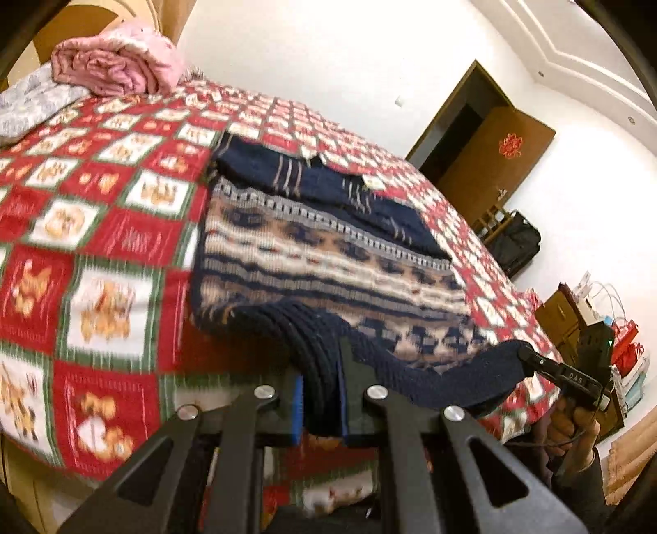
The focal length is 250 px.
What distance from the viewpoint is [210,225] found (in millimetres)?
233

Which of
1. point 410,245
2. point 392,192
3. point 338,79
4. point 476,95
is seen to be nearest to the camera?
point 410,245

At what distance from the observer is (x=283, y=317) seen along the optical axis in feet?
0.359

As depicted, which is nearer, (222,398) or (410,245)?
(222,398)

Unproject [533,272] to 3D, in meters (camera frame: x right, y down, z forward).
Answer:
(1.982, -0.070, 1.728)

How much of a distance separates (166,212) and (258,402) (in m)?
0.248

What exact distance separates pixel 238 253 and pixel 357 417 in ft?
0.652

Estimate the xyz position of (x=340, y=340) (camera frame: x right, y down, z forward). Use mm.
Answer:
(8, 26, 105)

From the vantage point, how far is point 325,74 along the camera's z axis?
159.9 cm

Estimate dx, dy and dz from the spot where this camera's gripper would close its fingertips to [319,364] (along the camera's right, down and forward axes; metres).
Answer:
(-0.001, -0.003, -0.039)

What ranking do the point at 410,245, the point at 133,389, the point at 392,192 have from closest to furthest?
the point at 133,389, the point at 410,245, the point at 392,192

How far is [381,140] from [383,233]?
226.9cm

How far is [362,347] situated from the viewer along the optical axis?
11.4 cm

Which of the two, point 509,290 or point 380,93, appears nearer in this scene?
point 509,290

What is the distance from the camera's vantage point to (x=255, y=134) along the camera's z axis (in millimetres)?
517

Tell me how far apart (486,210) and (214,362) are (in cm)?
286.0

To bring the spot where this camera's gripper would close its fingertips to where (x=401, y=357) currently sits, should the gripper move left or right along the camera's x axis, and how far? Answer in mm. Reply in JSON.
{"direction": "right", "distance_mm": 87}

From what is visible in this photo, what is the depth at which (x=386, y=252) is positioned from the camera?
1.344 ft

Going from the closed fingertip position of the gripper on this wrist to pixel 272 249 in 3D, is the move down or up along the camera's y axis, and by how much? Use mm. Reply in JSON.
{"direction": "up", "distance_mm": 67}

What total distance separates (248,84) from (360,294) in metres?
2.104

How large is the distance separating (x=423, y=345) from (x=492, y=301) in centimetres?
40.2

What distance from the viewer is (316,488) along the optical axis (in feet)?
0.436

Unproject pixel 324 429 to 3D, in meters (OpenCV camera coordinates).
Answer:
(0.001, 0.062, 0.090)

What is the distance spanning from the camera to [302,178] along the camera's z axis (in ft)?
1.316

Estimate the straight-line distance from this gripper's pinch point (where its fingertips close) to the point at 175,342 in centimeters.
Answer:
11.5

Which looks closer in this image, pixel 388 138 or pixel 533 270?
pixel 533 270

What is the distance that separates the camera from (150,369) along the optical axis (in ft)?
0.462
